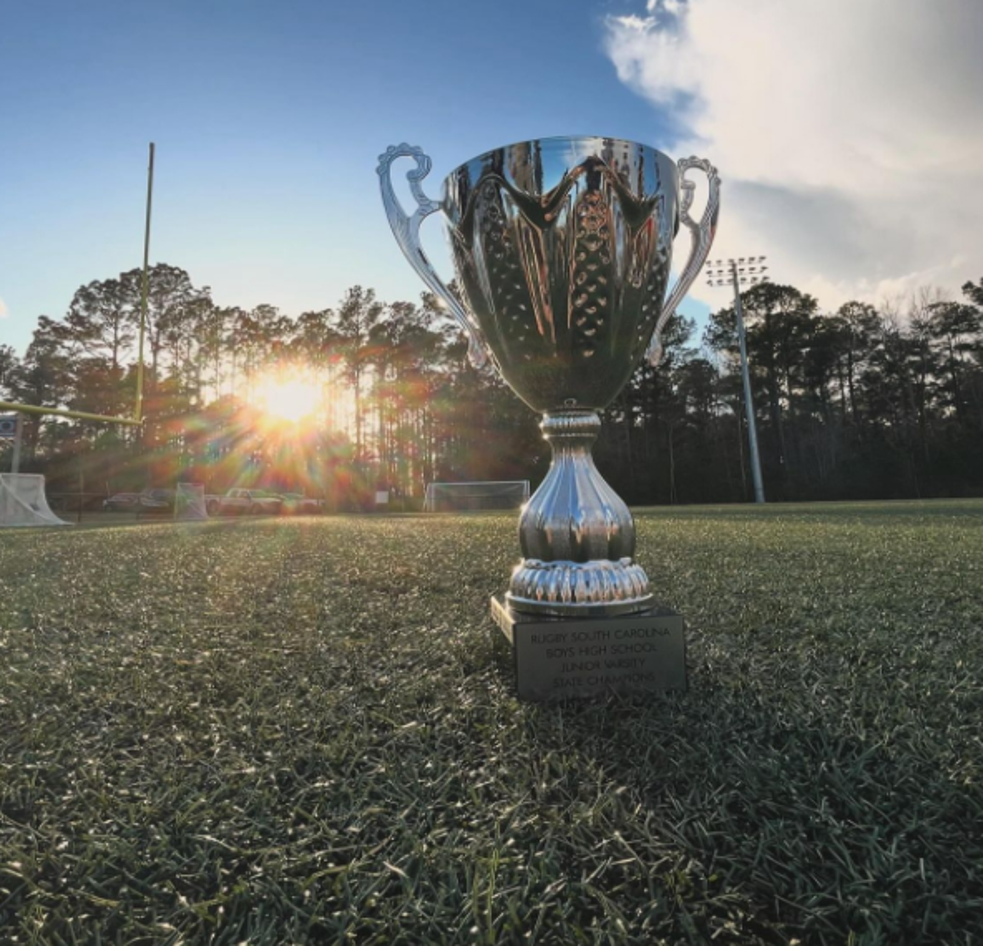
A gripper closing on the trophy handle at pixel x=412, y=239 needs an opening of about 5 centimetres.
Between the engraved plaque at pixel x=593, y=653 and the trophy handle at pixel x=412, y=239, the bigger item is the trophy handle.
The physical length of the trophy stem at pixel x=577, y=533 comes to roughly 15 centimetres.
